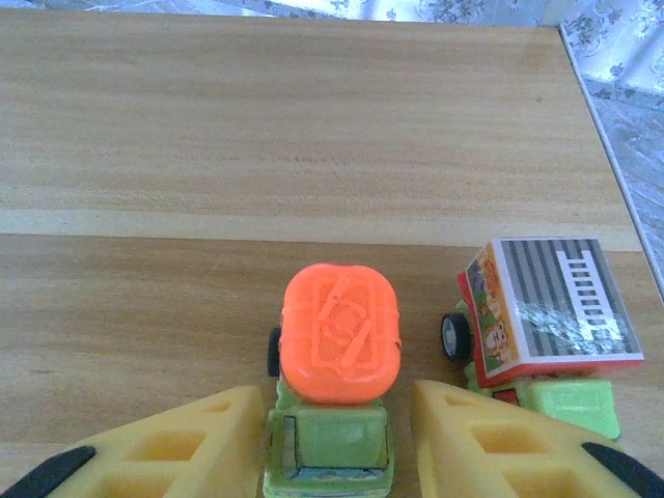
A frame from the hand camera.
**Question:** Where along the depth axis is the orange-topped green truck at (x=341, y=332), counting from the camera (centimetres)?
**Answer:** Around 8.3 cm

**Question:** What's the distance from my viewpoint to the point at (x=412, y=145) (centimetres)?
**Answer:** Around 15.2 cm

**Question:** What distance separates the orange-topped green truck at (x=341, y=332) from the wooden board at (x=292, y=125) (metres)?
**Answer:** Around 0.098 m

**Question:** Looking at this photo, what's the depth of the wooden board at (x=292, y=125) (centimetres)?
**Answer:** Around 15.5 cm

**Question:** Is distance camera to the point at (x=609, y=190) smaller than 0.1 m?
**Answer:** No

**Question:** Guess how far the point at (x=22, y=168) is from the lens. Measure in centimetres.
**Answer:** Around 14.2 cm

